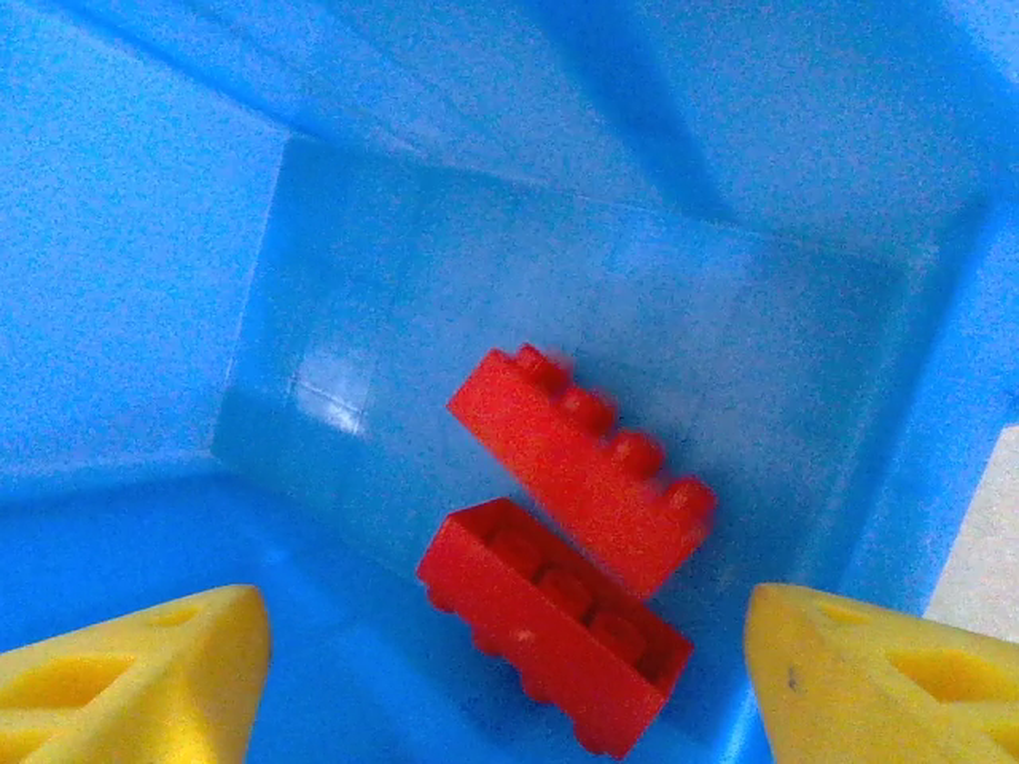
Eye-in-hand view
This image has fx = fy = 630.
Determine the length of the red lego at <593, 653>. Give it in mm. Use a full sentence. The estimated length of the red lego at <593, 653> is 62 mm.
